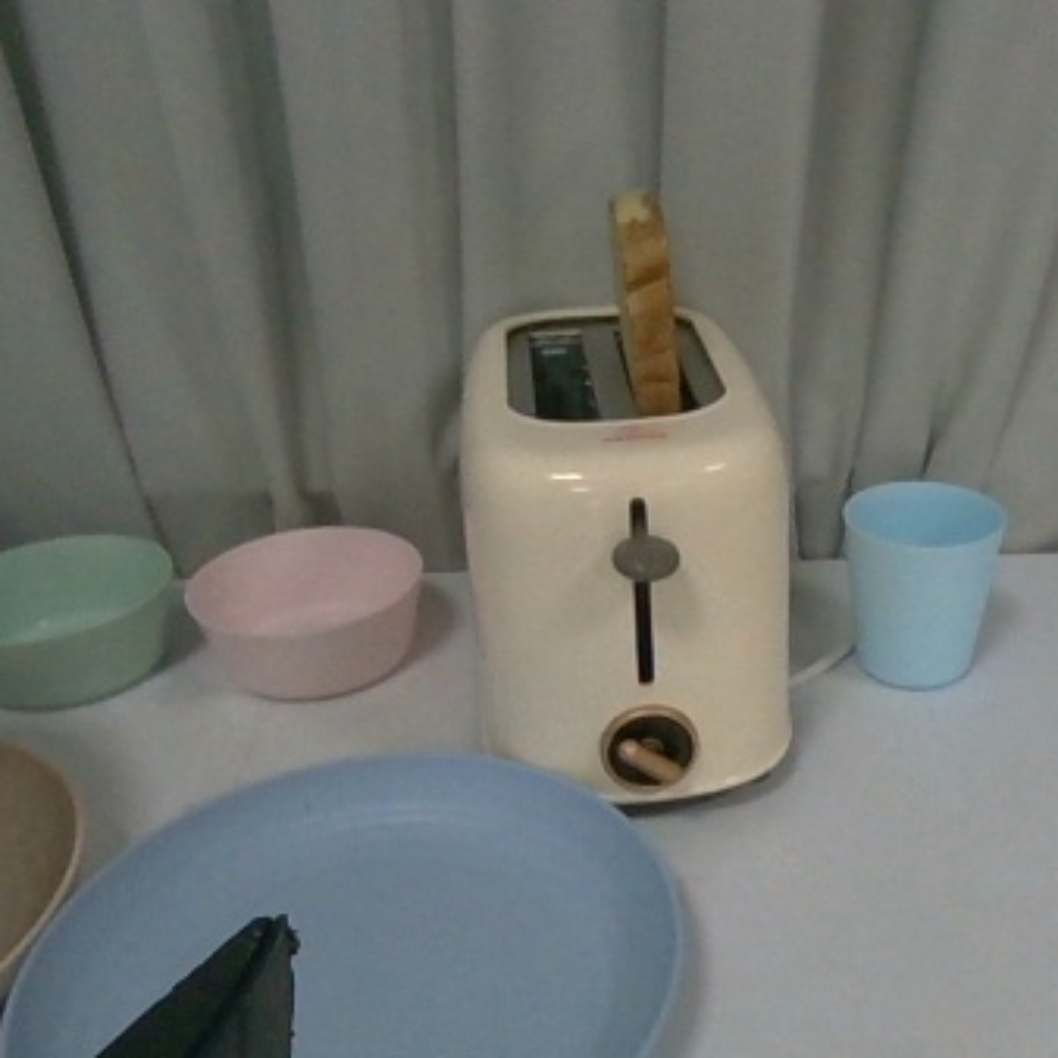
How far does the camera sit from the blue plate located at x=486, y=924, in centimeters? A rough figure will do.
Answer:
47 centimeters
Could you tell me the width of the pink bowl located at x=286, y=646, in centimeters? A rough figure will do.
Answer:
11 centimeters
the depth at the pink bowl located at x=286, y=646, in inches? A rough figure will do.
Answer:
24 inches
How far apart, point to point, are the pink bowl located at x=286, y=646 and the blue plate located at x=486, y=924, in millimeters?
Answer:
198 millimeters
